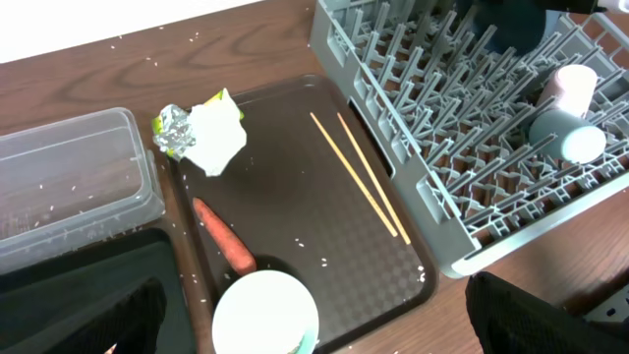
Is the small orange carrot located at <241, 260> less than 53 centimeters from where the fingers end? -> yes
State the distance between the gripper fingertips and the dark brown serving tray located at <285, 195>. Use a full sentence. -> The straight-line distance between the gripper tips and the dark brown serving tray located at <285, 195> is 38.1 centimeters.
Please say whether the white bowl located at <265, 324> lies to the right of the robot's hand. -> no
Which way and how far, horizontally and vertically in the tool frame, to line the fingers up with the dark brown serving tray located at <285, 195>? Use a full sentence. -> Aligning the claw with the dark brown serving tray located at <285, 195> in the end effector's frame takes 4.7 centimeters left and 16.0 centimeters down.
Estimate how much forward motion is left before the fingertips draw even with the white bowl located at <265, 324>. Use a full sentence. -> Looking down the gripper's axis, the fingertips are behind the white bowl located at <265, 324> by 20.3 centimeters.
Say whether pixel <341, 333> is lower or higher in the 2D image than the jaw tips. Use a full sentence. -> Pixel <341, 333> is lower in the 2D image.
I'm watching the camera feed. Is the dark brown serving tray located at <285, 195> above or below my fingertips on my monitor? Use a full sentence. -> In the camera image, the dark brown serving tray located at <285, 195> is above the fingertips.
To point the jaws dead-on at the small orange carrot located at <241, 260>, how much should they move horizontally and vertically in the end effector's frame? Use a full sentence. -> The in-plane displacement from the gripper axis to the small orange carrot located at <241, 260> amounts to 9.6 centimeters left and 20.1 centimeters down.
